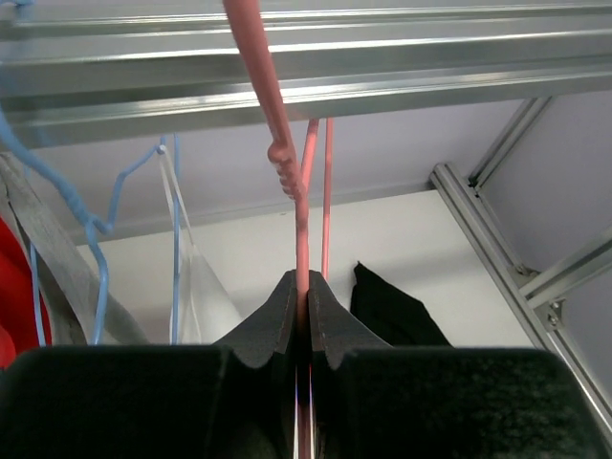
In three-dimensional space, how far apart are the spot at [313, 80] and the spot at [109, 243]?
about 23.4 inches
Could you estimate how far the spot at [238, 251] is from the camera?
about 25.4 inches
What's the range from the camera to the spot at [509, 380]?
about 1.3 inches
